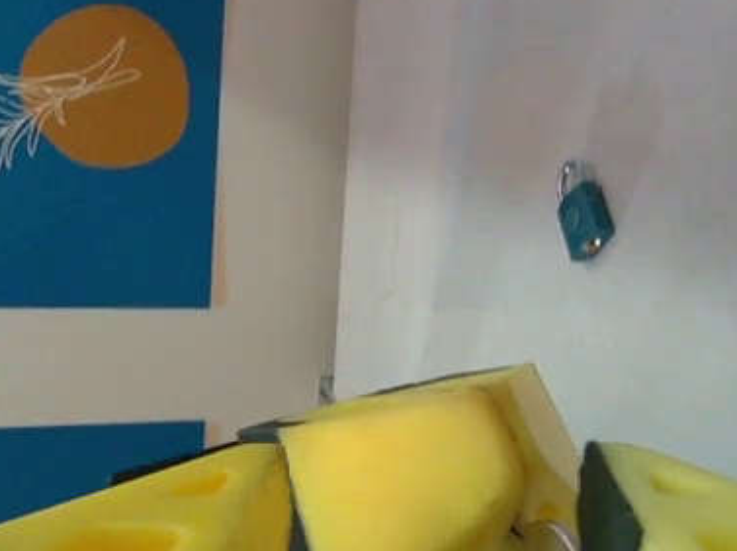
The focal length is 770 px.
The photo places the surface at (x=675, y=487) at a depth of 8 centimetres.
The estimated depth of the small teal padlock at (x=583, y=213) from the camera is 30 centimetres.
Of the two, the surface at (x=167, y=340) and the surface at (x=390, y=440), the one nearest the camera is the surface at (x=390, y=440).
The straight-line distance between the small teal padlock at (x=583, y=213) and the surface at (x=167, y=340) is 61 centimetres.
When the surface at (x=542, y=153) and the surface at (x=255, y=202) are compared by distance to the camera, the closer is the surface at (x=542, y=153).
The surface at (x=8, y=159) has a depth from the camera of 76 centimetres.
The surface at (x=216, y=42) is at a depth of 78 centimetres.
